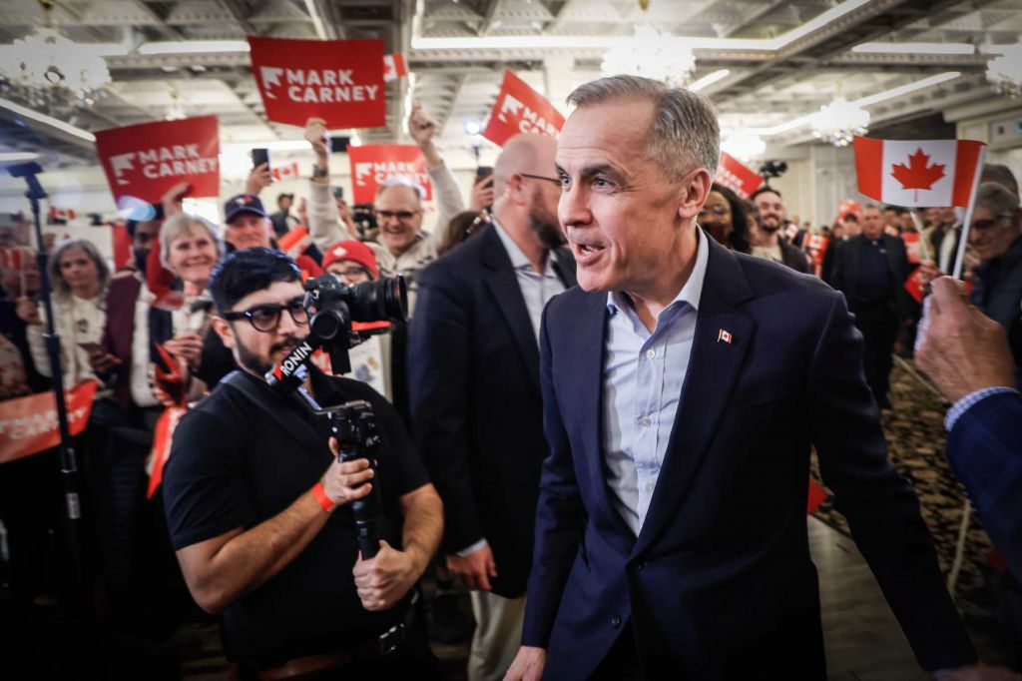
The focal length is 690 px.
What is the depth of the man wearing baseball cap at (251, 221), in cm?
364.5
